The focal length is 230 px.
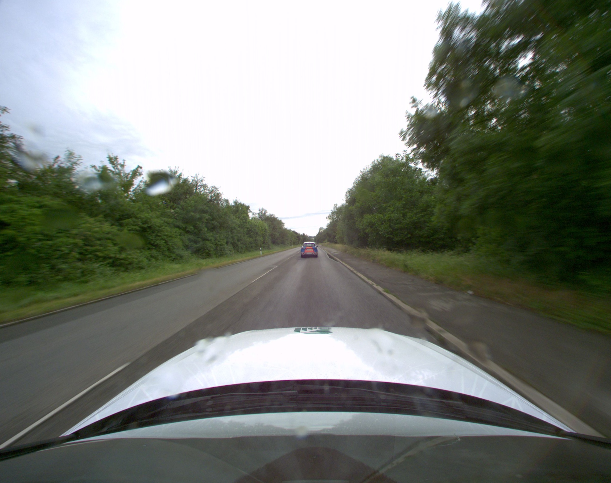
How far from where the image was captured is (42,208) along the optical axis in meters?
10.5

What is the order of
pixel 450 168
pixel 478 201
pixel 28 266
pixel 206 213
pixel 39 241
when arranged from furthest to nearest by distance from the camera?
1. pixel 206 213
2. pixel 39 241
3. pixel 28 266
4. pixel 450 168
5. pixel 478 201

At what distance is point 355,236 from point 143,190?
22395 mm

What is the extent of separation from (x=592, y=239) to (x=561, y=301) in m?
1.08

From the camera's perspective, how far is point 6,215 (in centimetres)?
887

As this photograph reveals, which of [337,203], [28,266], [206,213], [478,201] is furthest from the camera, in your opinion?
[337,203]

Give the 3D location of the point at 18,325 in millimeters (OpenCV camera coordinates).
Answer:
(-6436, 1848, 5044)

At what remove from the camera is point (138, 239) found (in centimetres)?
1616

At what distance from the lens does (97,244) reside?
11.4 m

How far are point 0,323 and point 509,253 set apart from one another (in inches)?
453

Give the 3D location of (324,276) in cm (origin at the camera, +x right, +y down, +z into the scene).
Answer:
(62, 154, 995)

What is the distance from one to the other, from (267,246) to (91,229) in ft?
138

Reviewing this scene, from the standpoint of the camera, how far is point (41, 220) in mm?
9792

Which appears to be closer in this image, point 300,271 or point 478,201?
point 478,201

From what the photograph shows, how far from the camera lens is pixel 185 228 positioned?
77.5ft

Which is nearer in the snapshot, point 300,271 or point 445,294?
point 445,294

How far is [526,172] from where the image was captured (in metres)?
4.38

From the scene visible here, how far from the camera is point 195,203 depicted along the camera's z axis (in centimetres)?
2307

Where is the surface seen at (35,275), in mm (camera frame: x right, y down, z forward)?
(-10110, 1284, 8440)

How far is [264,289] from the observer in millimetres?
7293

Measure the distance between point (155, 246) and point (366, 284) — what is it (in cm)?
1670

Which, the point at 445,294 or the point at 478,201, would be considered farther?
the point at 445,294

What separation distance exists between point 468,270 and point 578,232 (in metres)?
2.34
